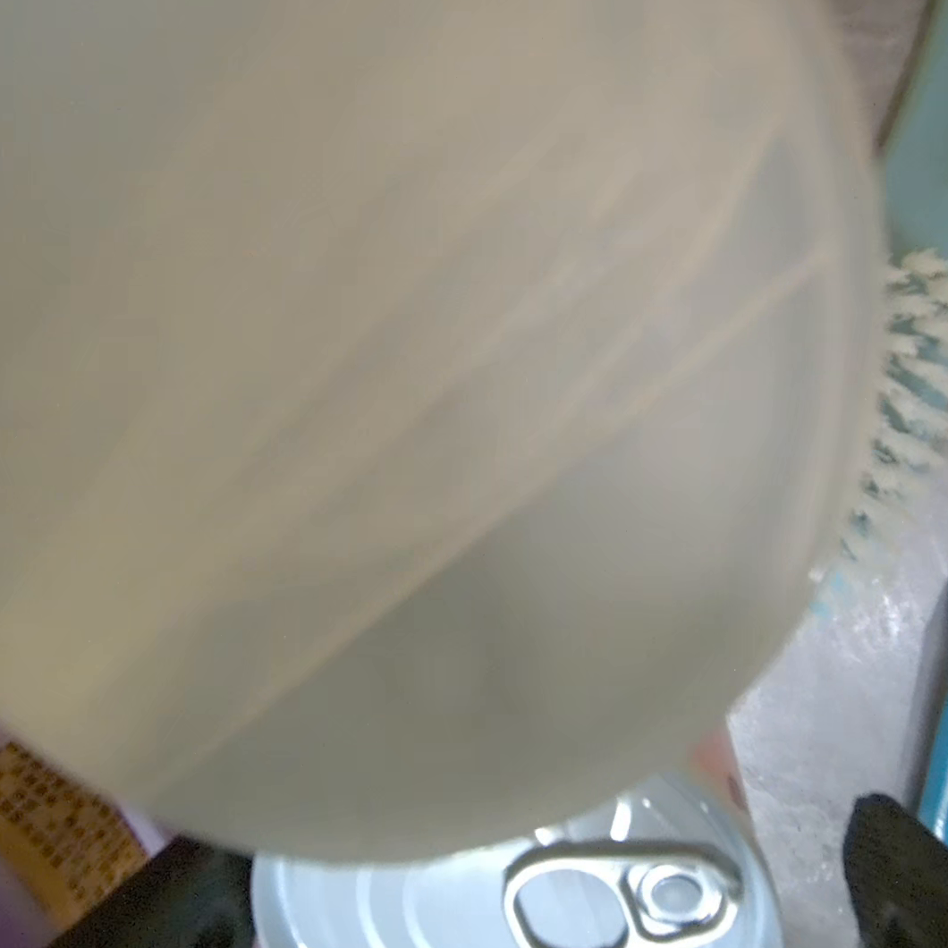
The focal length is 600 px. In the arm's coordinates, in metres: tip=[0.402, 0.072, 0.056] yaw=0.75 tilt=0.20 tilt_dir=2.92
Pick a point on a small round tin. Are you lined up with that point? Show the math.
Small round tin: at (621, 912)
Where the gripper would land: (548, 824)
Offset right in the image ≈ 0.012 m
Offset up in the image ≈ -0.007 m
Image right, in the arm's axes = (cos(yaw), sin(yaw)) = (cos(0.75), sin(0.75)) = (0.732, 0.682)
Image up, in the arm's axes = (-sin(yaw), cos(yaw)) = (-0.682, 0.732)
Move = offset right × image right + offset up × image up = 0.012 × (0.732, 0.682) + (-0.007) × (-0.682, 0.732) = (0.014, 0.003) m
Goal = tip + move = (0.402, 0.072) + (0.014, 0.003) = (0.416, 0.075) m
Length of the move = √(0.014² + 0.003²) = 0.014 m
Lined up (within 0.02 m)? 0.014 < 0.02, so yes
